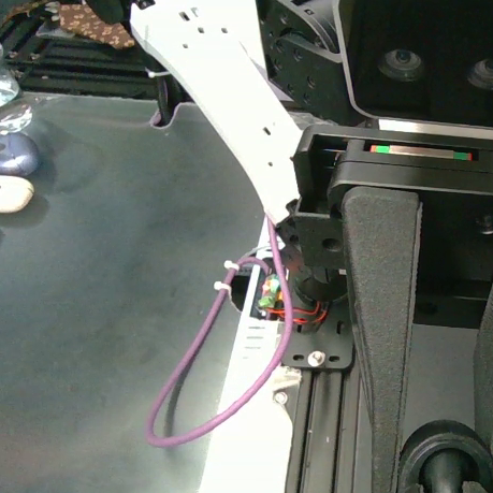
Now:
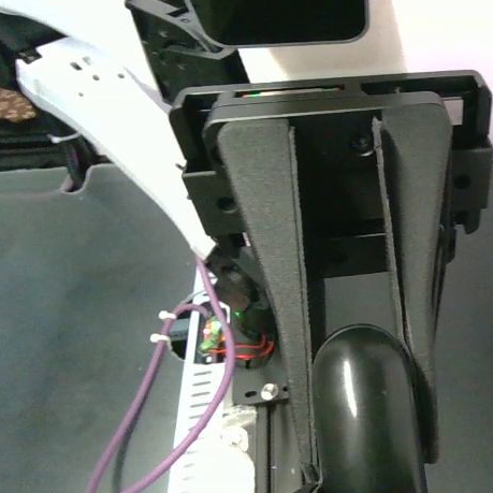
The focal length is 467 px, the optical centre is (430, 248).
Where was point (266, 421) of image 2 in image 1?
[309, 386]
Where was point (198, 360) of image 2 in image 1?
[253, 314]
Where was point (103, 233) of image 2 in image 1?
[183, 172]
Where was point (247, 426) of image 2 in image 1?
[291, 387]
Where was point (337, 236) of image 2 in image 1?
[436, 287]
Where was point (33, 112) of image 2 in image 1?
[134, 41]
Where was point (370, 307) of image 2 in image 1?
hidden
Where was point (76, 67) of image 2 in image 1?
[185, 17]
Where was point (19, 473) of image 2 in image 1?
[90, 388]
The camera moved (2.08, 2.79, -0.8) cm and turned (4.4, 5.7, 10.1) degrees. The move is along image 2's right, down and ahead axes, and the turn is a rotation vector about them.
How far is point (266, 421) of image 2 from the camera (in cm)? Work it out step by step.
Match in image 1: (309, 386)
Lens distortion: small
Corrected for the turn = (309, 386) rotated by (-4.4, -5.7, -10.1) degrees = (285, 455)
Shift in y = 455 - 421 = 34 px
Pixels from centre = 455 - 248 = 207 px
Depth = (focal length * move down - pixels from centre * move ahead) / shift = (467 * 2.79 - 207 * (-0.8)) / 34 = (1302.93 - (-165.6)) / 34 = 1468.53 / 34 = 43.2 cm
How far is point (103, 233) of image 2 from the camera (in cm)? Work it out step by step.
Match in image 1: (183, 172)
Lens distortion: small
Corrected for the turn = (183, 172) rotated by (-4.4, -5.7, -10.1) degrees = (115, 256)
Shift in y = 256 - 233 = 23 px
Pixels from centre = 256 - 248 = 8 px
Depth = (focal length * move down - pixels from centre * move ahead) / shift = (467 * 2.79 - 8 * (-0.8)) / 23 = (1302.93 - (-6.4)) / 23 = 1309.33 / 23 = 56.9 cm
